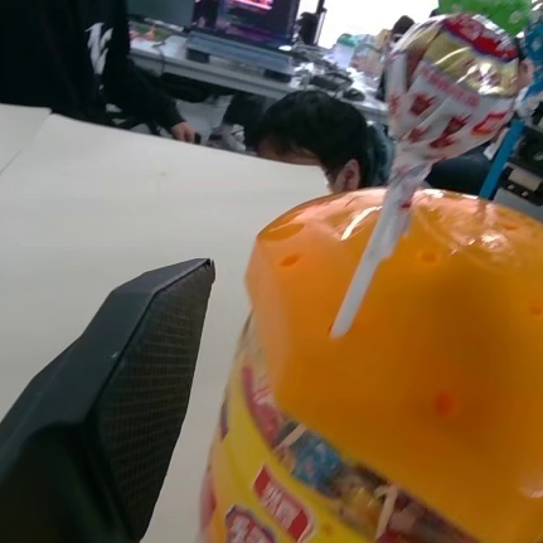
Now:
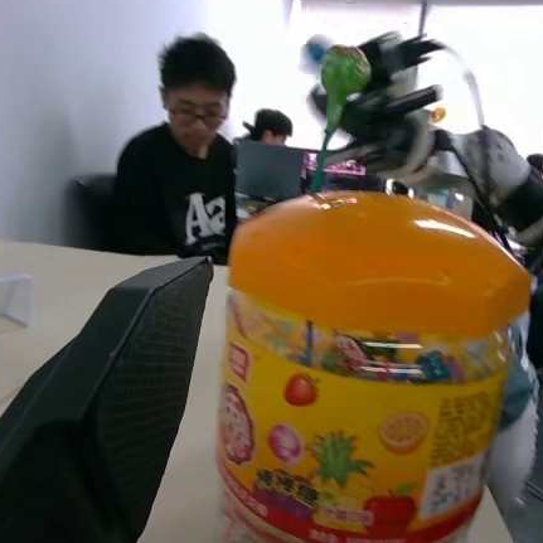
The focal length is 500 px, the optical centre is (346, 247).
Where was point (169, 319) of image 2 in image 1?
on the gripper
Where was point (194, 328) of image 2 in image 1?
on the gripper
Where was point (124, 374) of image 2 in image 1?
on the gripper
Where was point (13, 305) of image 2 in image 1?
out of view
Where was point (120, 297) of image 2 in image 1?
on the gripper
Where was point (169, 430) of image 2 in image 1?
on the gripper
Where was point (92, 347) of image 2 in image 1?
on the gripper
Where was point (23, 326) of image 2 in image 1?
out of view
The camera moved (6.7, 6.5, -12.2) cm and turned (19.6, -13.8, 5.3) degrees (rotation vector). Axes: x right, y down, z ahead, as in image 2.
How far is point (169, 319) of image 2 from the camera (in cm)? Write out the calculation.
Same point in image 1: it moves with the camera, so can't triangulate
Estimated depth ≈ 7.7 cm
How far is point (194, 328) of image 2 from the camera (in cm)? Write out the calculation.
Same point in image 1: it moves with the camera, so can't triangulate
Estimated depth ≈ 8.9 cm
